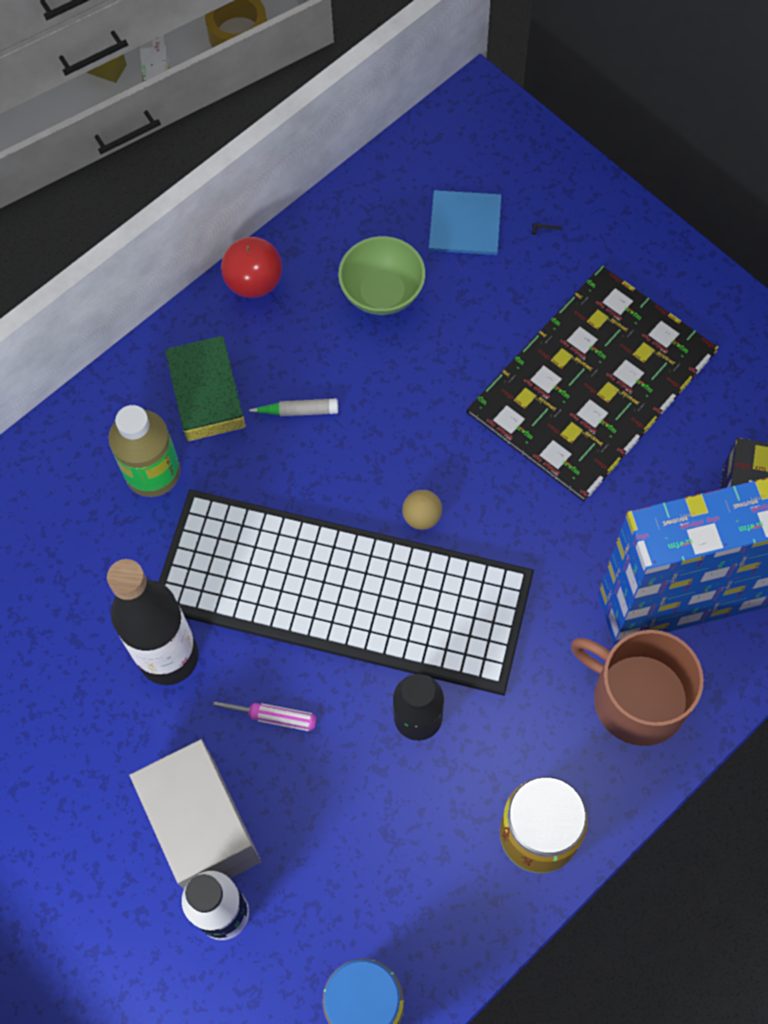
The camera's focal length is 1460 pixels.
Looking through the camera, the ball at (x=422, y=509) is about 145cm away.
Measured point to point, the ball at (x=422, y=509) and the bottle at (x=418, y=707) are 22cm apart.
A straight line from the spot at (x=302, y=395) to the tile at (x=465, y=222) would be 27cm long.
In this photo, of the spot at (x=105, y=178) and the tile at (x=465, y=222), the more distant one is the spot at (x=105, y=178).
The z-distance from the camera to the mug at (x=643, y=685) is 141cm.
